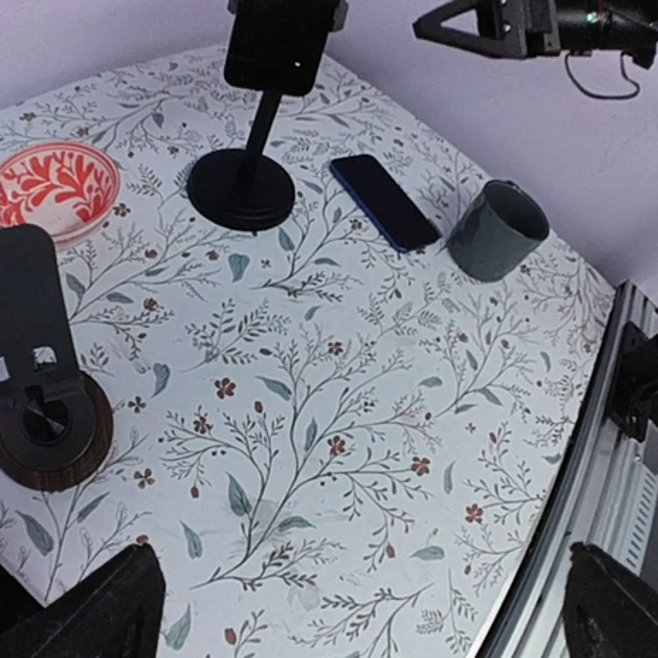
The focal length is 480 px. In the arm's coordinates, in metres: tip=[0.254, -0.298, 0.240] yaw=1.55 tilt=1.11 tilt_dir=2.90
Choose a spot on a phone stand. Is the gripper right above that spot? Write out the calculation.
Phone stand: pixel (31, 396)
Spot straight below the gripper: (218, 608)
Gap right in the image ≈ -0.140 m
Gap up in the image ≈ 0.103 m
Image right, in the arm's axes = (cos(yaw), sin(yaw)) = (cos(1.55), sin(1.55)) = (0.021, 1.000)
Image up, in the arm's axes = (-sin(yaw), cos(yaw)) = (-1.000, 0.021)
Move = gap right · image right + gap up · image up = -0.140 · (0.021, 1.000) + 0.103 · (-1.000, 0.021) = (-0.106, -0.138) m
New position = tip + move = (0.254, -0.298) + (-0.106, -0.138) = (0.148, -0.436) m
Length of the move = √((-0.106)² + (-0.138)²) = 0.174 m
Lined up (within 0.02 m)? 0.174 ≥ 0.02, so no
